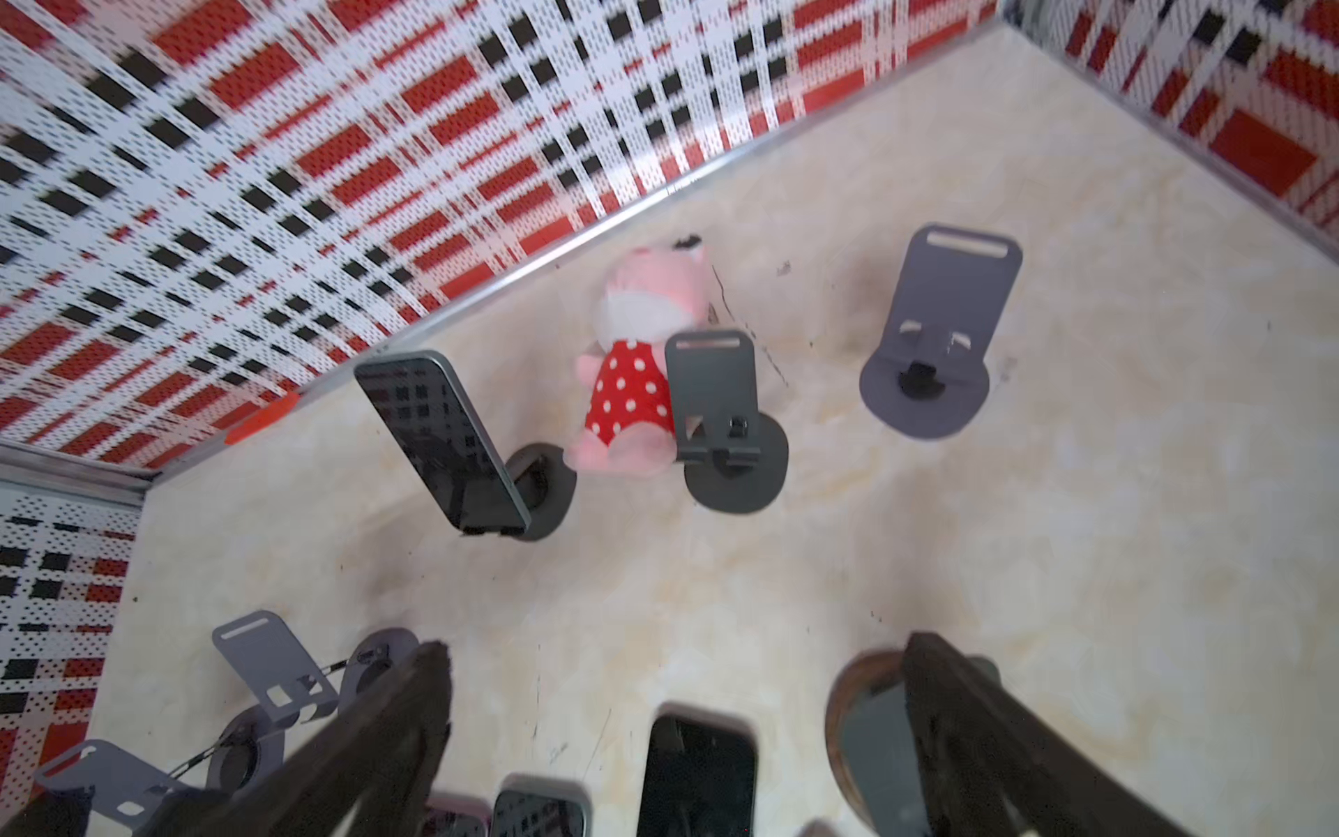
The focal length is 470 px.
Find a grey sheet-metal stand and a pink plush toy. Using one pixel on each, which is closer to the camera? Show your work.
Grey sheet-metal stand: at (959, 315), depth ≈ 27.9 cm
Pink plush toy: at (653, 303), depth ≈ 35.3 cm
Compare the depths: 27.9 < 35.3
Closer to the camera: grey sheet-metal stand
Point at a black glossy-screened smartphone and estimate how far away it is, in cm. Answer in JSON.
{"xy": [411, 385], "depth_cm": 29.3}
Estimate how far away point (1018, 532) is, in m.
0.298
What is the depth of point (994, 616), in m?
0.285
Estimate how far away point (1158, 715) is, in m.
0.247
